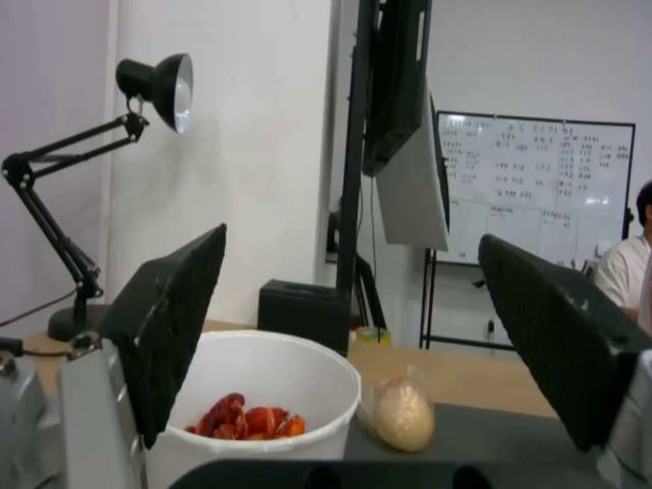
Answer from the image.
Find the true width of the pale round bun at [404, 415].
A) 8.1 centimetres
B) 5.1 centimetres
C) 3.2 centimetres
A
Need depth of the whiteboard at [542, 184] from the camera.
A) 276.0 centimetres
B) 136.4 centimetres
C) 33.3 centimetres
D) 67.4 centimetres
A
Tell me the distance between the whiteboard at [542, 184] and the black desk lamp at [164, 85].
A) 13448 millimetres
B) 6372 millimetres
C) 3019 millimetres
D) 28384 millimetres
C
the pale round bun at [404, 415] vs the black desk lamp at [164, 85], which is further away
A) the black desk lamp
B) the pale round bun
A
